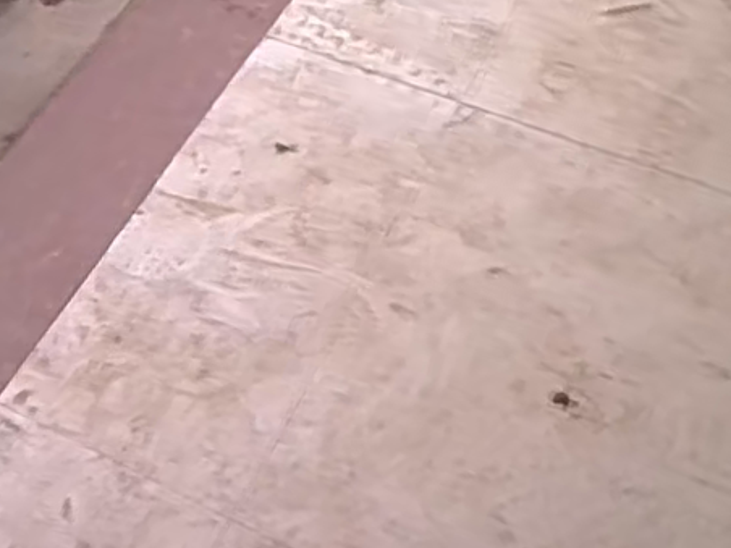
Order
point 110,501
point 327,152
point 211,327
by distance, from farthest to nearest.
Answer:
point 327,152 → point 211,327 → point 110,501

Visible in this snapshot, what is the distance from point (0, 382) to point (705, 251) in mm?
808

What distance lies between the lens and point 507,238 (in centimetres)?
123.3

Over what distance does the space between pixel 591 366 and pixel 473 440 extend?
161mm

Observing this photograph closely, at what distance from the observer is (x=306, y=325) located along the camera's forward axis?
3.758 feet

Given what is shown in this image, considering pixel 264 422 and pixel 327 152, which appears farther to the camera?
pixel 327 152

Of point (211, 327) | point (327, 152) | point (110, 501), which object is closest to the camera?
point (110, 501)

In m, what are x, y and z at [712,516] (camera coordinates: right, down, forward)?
(0.338, 0.237, 1.035)

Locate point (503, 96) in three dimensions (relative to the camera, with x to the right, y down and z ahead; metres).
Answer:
(0.177, -0.232, 1.338)

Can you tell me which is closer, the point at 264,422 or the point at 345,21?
the point at 264,422

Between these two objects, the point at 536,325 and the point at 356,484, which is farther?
the point at 536,325

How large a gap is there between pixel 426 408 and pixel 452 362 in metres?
0.065

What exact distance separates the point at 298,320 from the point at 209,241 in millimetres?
159

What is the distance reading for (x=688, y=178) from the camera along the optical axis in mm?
1279

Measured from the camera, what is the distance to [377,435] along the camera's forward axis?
1080 mm

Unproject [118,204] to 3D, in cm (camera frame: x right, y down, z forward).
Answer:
(-30.4, -8.6, 123.3)

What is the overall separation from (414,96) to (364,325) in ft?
1.160

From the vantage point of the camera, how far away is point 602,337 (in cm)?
115.1

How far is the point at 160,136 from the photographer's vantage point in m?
1.298

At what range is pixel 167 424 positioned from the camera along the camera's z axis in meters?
1.081

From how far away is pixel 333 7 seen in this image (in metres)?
1.435

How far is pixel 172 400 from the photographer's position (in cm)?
109.7

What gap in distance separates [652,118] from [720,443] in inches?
17.51
